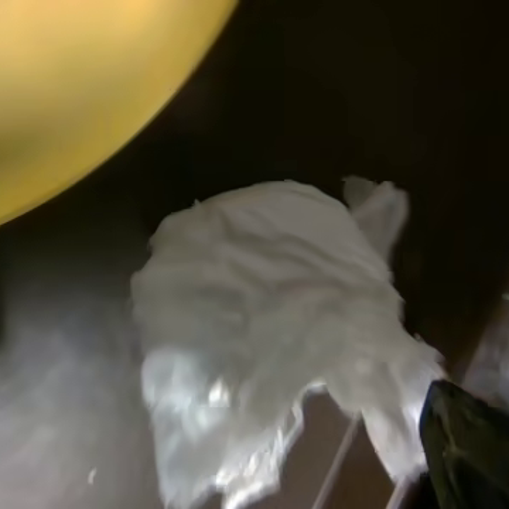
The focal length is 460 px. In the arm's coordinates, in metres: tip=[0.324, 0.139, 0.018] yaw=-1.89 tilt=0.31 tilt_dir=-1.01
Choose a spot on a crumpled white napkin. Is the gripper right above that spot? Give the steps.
Crumpled white napkin: pixel (265, 311)
Going straight down, the gripper lands at: (188, 421)
Offset right in the picture ≈ 0.017 m
Offset up in the picture ≈ 0.022 m
Picture right, in the arm's axes = (cos(yaw), sin(yaw)) = (cos(-1.89), sin(-1.89)) = (-0.314, -0.949)
Picture up, in the arm's axes = (-sin(yaw), cos(yaw)) = (0.949, -0.314)
Move = offset right × picture right + offset up × picture up = 0.017 × (-0.314, -0.949) + 0.022 × (0.949, -0.314) = (0.016, -0.023) m
Goal = tip + move = (0.324, 0.139) + (0.016, -0.023) = (0.340, 0.116) m
Length of the move = √(0.016² + (-0.023)²) = 0.028 m
Lined up (within 0.02 m)? 0.028 ≥ 0.02, so no
